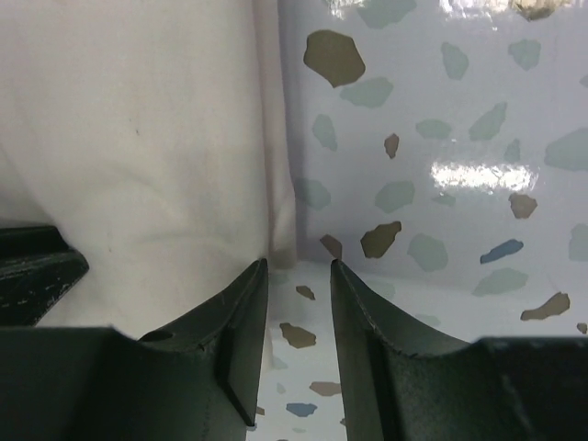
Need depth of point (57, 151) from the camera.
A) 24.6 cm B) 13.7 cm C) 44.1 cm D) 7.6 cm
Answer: B)
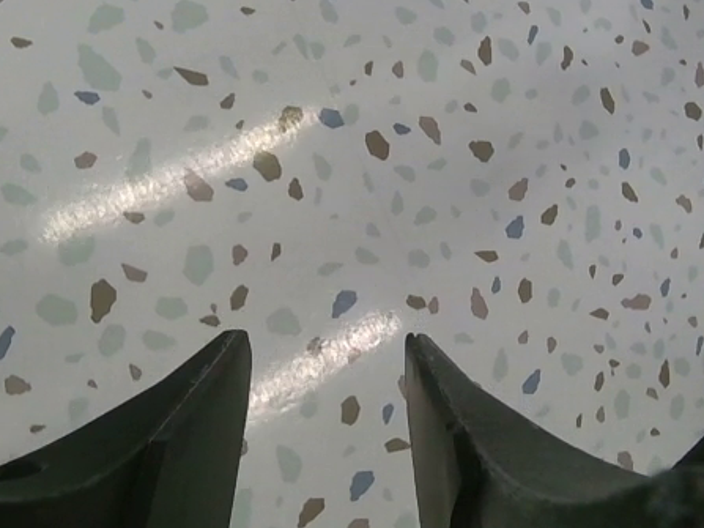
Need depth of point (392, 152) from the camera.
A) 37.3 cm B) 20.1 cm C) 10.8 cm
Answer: A)
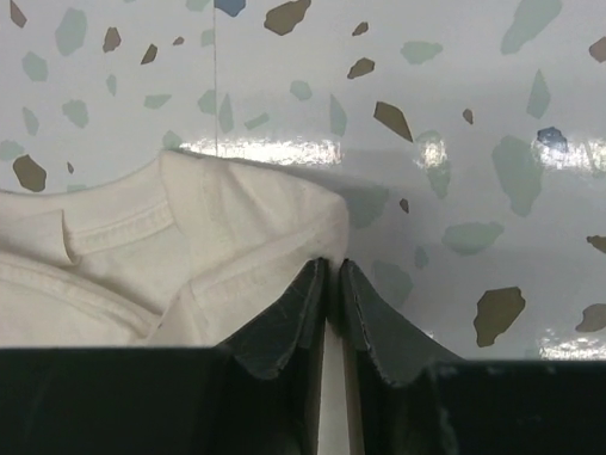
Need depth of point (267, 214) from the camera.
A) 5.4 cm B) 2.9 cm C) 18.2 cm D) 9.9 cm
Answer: C)
